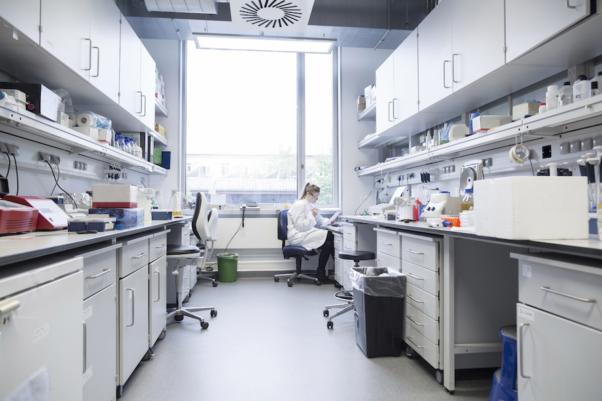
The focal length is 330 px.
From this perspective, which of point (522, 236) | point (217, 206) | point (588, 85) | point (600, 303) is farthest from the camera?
point (217, 206)

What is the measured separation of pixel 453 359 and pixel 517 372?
52 cm

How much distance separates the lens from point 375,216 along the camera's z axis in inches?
136

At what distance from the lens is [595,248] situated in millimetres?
847

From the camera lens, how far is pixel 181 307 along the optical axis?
2.72 meters

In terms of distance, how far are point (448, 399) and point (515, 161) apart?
4.37ft

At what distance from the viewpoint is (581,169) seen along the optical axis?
1.50 metres

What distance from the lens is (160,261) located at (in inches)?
87.9

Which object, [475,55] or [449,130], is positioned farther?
[449,130]

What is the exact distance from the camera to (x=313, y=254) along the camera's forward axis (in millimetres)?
4051

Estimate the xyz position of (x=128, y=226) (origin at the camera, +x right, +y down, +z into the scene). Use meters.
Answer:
(-0.91, 0.14, 1.75)

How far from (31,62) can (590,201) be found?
9.18ft

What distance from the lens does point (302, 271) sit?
14.7 feet

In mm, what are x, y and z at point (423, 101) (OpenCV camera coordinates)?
(984, -797, 2672)

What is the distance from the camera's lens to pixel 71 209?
1980 mm

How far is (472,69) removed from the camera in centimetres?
209

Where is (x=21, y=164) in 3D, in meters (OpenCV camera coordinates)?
(-1.67, -0.21, 1.99)

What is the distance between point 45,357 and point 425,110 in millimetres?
2739

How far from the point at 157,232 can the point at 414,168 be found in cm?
268

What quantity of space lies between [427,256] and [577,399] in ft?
3.02

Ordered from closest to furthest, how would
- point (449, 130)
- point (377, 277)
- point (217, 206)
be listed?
point (377, 277) < point (449, 130) < point (217, 206)

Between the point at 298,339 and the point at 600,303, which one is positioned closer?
the point at 600,303

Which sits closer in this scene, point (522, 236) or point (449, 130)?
point (522, 236)
